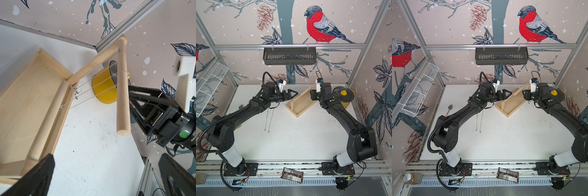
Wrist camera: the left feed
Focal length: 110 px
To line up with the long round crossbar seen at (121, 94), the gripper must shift right.
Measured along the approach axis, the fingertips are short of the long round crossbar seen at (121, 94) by 3 in.
